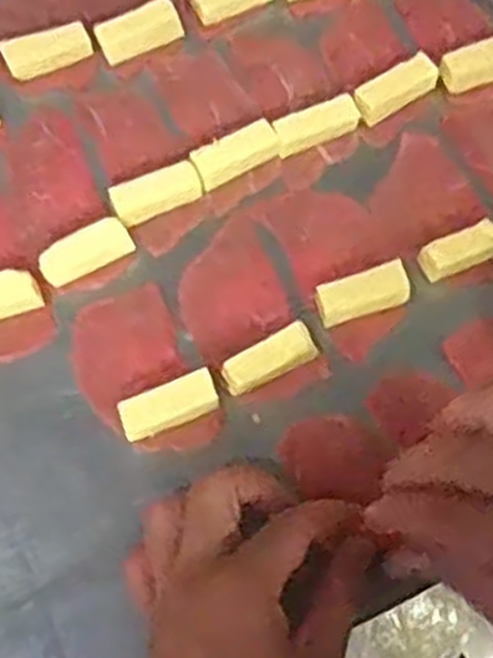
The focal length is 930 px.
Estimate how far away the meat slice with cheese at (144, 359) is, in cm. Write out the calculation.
Endpoints: (103, 298), (181, 450)
Real size ≈ 8.6 cm
Size in the image = √((181 - 103)² + (450 - 298)²) = 171 px
Distance = focal length × real size / size in the image = 930 × 8.6 / 171 = 46.8 cm
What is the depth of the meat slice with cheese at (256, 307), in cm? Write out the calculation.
Endpoints: (212, 238), (293, 392)
Real size ≈ 8.9 cm
Size in the image = √((293 - 212)² + (392 - 238)²) = 174 px
Distance = focal length × real size / size in the image = 930 × 8.9 / 174 = 47.6 cm
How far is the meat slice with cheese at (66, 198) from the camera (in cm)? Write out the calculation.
Endpoints: (48, 109), (38, 268)
Real size ≈ 8.6 cm
Size in the image = √((48 - 38)² + (268 - 109)²) = 159 px
Distance = focal length × real size / size in the image = 930 × 8.6 / 159 = 50.3 cm
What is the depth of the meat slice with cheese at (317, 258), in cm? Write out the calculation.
Endpoints: (290, 192), (388, 332)
Real size ≈ 9.2 cm
Size in the image = √((388 - 290)² + (332 - 192)²) = 171 px
Distance = focal length × real size / size in the image = 930 × 9.2 / 171 = 50.0 cm
